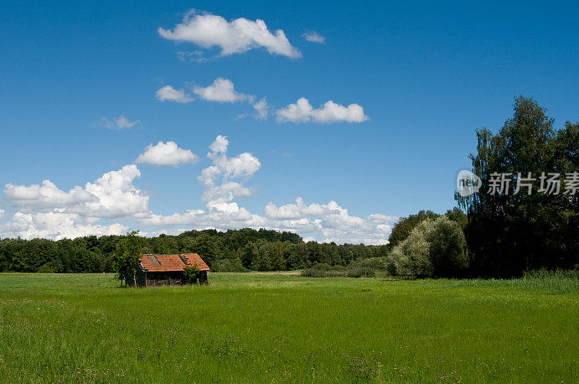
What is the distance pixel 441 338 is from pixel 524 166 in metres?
42.6

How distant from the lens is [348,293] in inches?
1478

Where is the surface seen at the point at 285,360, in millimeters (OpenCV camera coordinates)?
(-105, 4747, 12108)

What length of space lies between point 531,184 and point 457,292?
22.0 metres

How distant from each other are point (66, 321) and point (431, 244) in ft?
170

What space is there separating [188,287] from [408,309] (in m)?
35.0

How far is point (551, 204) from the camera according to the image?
47.0m

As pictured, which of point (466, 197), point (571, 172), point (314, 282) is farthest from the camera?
point (314, 282)

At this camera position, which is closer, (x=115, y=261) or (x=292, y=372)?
(x=292, y=372)

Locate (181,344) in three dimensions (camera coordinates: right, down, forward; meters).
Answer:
(-3.54, 5.01, 14.32)

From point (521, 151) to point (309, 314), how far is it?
3991 cm

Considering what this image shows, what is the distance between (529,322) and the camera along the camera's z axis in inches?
684

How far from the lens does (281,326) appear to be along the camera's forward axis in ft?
59.8

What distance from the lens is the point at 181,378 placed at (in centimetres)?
1047

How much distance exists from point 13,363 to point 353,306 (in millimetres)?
18035

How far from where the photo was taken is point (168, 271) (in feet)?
187

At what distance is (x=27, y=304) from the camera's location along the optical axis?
2641cm

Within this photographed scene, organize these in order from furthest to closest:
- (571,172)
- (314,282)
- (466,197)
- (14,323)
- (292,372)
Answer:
(314,282), (466,197), (571,172), (14,323), (292,372)

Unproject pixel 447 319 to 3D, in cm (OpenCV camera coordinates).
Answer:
(705, 571, 1890)

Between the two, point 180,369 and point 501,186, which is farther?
point 501,186

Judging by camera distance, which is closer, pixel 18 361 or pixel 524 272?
pixel 18 361

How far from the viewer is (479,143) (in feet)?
185

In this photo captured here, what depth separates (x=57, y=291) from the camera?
45.1 m
